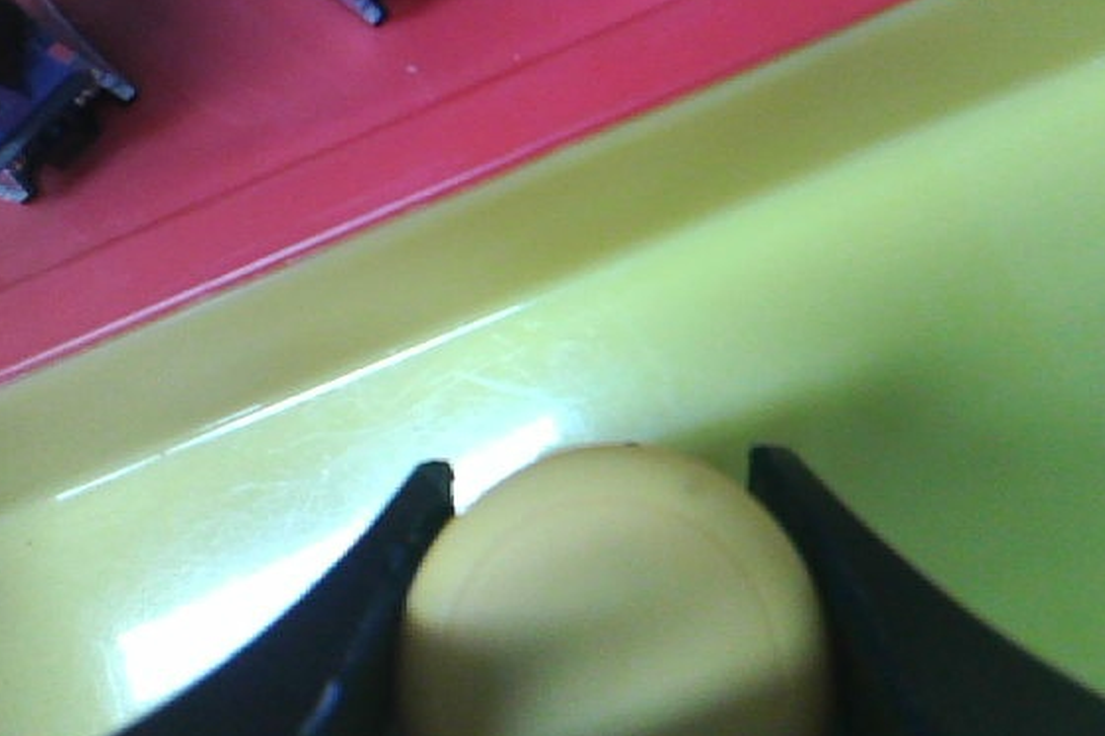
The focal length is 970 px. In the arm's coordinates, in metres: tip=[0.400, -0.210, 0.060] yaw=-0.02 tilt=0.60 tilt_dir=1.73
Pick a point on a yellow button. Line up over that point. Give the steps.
Yellow button: pixel (616, 616)
Spot straight below the gripper: (618, 534)
Error right in the image ≈ 0.004 m
Error up in the image ≈ -0.006 m
Image right, in the arm's axes = (cos(yaw), sin(yaw)) = (cos(-0.02), sin(-0.02)) = (1.000, -0.020)
Image up, in the arm's axes = (-sin(yaw), cos(yaw)) = (0.020, 1.000)
Move = error right × image right + error up × image up = 0.004 × (1.000, -0.020) + (-0.006) × (0.020, 1.000) = (0.004, -0.006) m
New position = tip + move = (0.400, -0.210) + (0.004, -0.006) = (0.404, -0.216) m
Length of the move = √(0.004² + (-0.006)²) = 0.007 m
Already lined up (within 0.02 m)? 0.007 < 0.02, so yes
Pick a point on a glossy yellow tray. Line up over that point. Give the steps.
Glossy yellow tray: pixel (934, 291)
Spot straight below the gripper: (618, 534)
Error right in the image ≈ 0.048 m
Error up in the image ≈ 0.036 m
Image right, in the arm's axes = (cos(yaw), sin(yaw)) = (cos(-0.02), sin(-0.02)) = (1.000, -0.020)
Image up, in the arm's axes = (-sin(yaw), cos(yaw)) = (0.020, 1.000)
Move = error right × image right + error up × image up = 0.048 × (1.000, -0.020) + 0.036 × (0.020, 1.000) = (0.049, 0.035) m
New position = tip + move = (0.400, -0.210) + (0.049, 0.035) = (0.449, -0.175) m
Length of the move = √(0.049² + 0.035²) = 0.060 m
Already lined up (within 0.02 m)? 0.060 ≥ 0.02, so no
